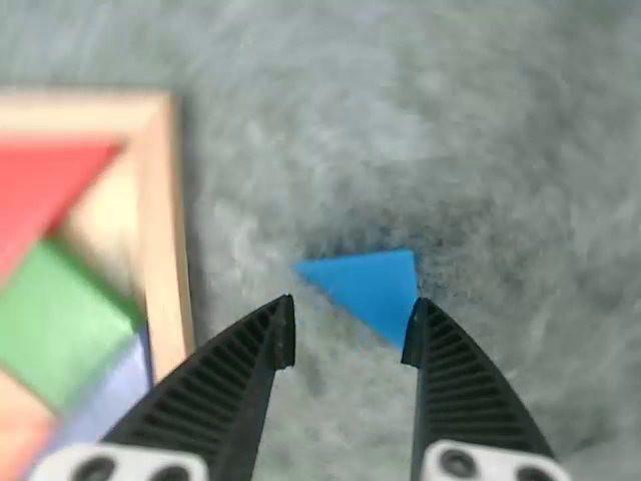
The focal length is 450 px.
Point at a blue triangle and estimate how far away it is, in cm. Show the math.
Position in the image: (373, 285)
Edge pixels: (347, 308), (388, 252)
Span in pixels = √((388 - 347)² + (308 - 252)²) = 69 px
True span ≈ 2.0 cm
Distance from the camera = focal length · true span / span in pixels = 450 · 2.0 / 69 = 13.0 cm
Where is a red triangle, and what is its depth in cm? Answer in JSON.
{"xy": [45, 175], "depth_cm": 12.4}
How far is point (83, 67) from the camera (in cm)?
13.0
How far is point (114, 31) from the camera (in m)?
0.128
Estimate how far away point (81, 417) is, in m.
0.132
